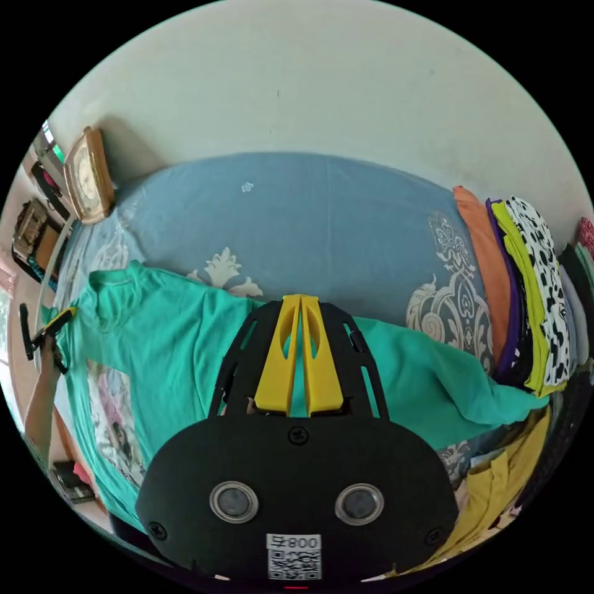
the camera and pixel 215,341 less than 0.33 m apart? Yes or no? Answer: Yes
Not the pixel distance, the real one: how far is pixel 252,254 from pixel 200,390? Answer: 22.8 cm
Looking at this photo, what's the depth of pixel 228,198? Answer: 31.3 cm
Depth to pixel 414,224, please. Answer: 28.0 cm
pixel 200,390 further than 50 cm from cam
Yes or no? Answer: No
